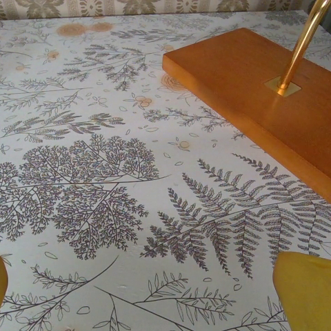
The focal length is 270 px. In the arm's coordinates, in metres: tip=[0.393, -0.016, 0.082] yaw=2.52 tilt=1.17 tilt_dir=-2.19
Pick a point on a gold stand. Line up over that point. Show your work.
Gold stand: pixel (300, 49)
Going straight down, the gripper lands at: (141, 315)
Gap right in the picture ≈ 0.133 m
Gap up in the picture ≈ 0.178 m
Picture right, in the arm's axes = (cos(yaw), sin(yaw)) = (cos(2.52), sin(2.52)) = (-0.813, 0.582)
Picture up, in the arm's axes = (-sin(yaw), cos(yaw)) = (-0.582, -0.813)
Move = gap right × picture right + gap up × picture up = 0.133 × (-0.813, 0.582) + 0.178 × (-0.582, -0.813) = (-0.212, -0.067) m
Target = tip + move = (0.393, -0.016) + (-0.212, -0.067) = (0.181, -0.083) m
Length of the move = √((-0.212)² + (-0.067)²) = 0.222 m
Lined up before moving (within 0.02 m)? 0.222 ≥ 0.02, so no
